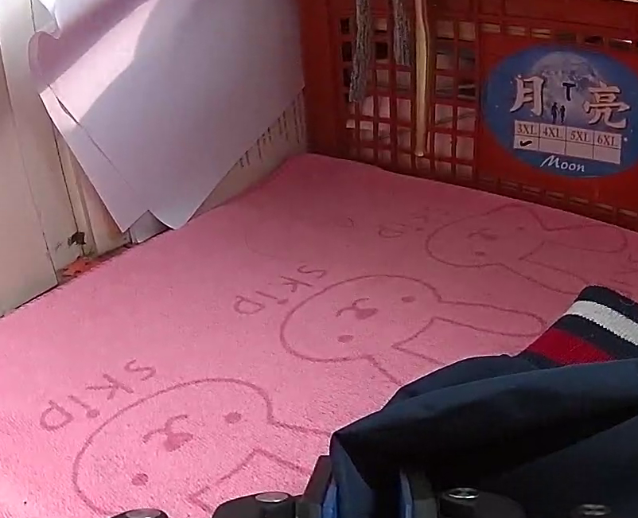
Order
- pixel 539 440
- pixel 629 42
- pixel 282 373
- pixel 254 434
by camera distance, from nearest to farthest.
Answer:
pixel 539 440 < pixel 254 434 < pixel 282 373 < pixel 629 42

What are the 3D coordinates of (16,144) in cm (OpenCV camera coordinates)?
(-15.5, -6.2, 27.4)

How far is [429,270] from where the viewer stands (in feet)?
0.889

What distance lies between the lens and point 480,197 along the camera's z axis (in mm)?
336

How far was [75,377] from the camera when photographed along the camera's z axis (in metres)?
0.224

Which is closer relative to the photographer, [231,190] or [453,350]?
[453,350]

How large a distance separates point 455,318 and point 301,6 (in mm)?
256

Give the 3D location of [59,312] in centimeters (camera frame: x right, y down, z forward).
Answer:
(-12.8, 2.3, 27.2)

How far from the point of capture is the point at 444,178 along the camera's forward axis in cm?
36.8

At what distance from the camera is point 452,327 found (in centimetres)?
23.0

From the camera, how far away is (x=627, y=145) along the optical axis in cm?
28.7

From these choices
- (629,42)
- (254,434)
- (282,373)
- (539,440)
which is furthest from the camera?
(629,42)

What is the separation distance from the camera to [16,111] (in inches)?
10.58

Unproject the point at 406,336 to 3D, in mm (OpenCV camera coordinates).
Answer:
(34, 30, 228)

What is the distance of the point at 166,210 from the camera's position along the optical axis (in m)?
0.349

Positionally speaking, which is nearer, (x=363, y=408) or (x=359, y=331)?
(x=363, y=408)

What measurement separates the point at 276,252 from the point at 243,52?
14.9cm

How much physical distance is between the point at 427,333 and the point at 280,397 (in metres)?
0.064

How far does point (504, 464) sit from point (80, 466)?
0.137m

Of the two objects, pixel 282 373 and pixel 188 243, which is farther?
pixel 188 243

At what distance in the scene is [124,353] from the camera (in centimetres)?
23.6

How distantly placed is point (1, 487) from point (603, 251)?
28.2 centimetres

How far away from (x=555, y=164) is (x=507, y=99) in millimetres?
47
